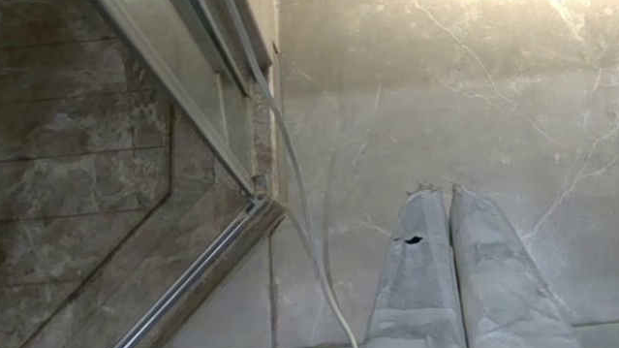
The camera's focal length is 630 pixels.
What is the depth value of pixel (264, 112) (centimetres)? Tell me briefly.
Close to 79.7 cm.
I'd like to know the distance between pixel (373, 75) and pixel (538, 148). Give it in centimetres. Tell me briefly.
Roughly 23.4 cm.
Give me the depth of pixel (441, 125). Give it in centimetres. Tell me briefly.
79.6 cm or so.
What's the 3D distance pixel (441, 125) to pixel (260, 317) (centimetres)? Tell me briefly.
Estimated: 32.9 cm.
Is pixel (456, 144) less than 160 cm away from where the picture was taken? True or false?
true
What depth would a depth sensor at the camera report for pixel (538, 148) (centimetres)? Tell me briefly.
76.7 cm.
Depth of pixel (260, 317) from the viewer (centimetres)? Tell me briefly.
The camera is 73.5 cm from pixel (260, 317).
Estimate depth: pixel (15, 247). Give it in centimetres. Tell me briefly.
77.8 cm.
